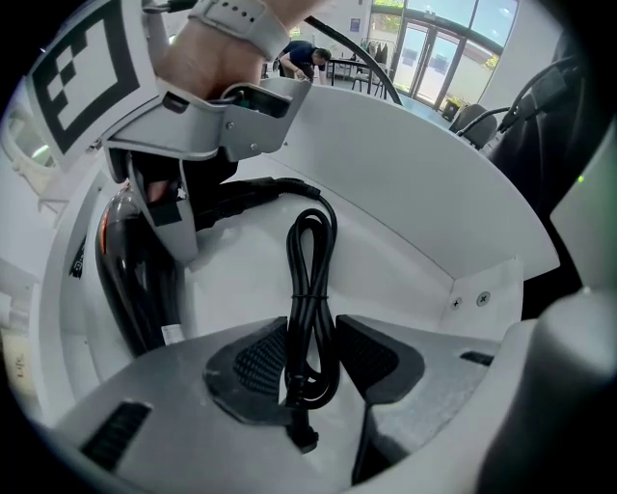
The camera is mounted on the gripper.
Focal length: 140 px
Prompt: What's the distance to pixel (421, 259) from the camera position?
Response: 15.1 cm

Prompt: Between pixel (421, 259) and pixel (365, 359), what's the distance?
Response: 14.2 cm

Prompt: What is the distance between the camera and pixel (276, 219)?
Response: 16.4 cm

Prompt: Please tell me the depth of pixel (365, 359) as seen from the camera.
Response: 6.6 cm

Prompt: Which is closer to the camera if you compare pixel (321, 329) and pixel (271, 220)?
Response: pixel (321, 329)

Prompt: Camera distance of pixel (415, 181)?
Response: 11.1 cm

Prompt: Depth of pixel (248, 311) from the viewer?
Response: 12.3 cm

